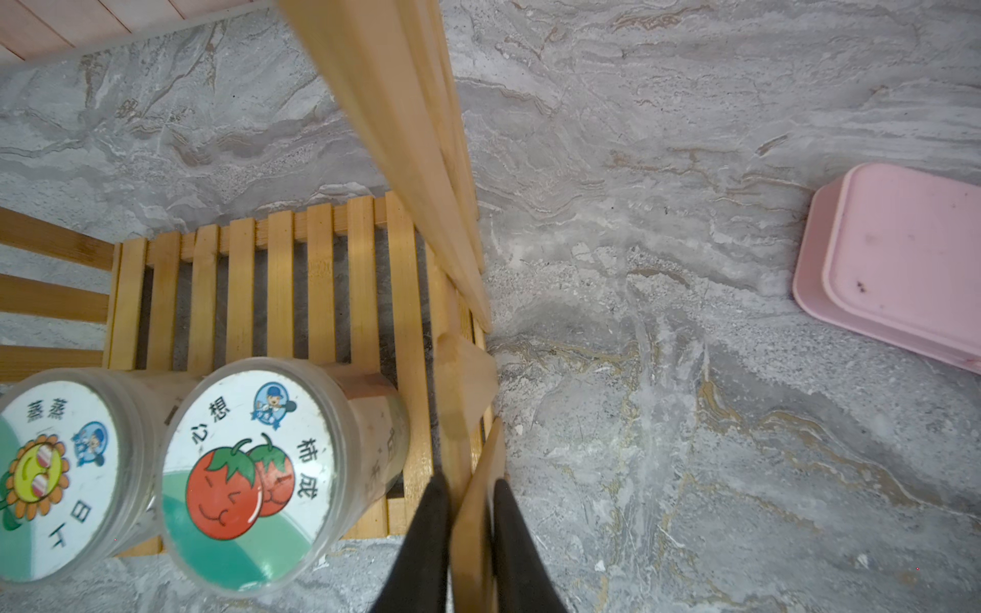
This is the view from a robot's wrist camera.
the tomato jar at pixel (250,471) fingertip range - 9.7cm
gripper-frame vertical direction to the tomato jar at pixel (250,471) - down
